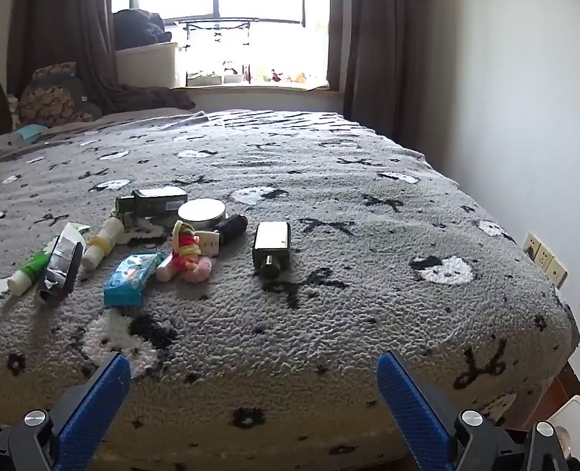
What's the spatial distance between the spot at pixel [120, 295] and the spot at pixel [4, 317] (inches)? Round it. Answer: Close to 7 in.
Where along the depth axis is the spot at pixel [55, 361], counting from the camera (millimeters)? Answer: The depth is 201 mm.
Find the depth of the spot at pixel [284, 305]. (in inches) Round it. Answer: 11 in or so.
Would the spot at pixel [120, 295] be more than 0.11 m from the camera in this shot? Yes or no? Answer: yes
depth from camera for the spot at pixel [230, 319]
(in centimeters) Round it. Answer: About 26 cm from the camera.
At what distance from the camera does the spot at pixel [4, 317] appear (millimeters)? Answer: I'd say 218 mm.
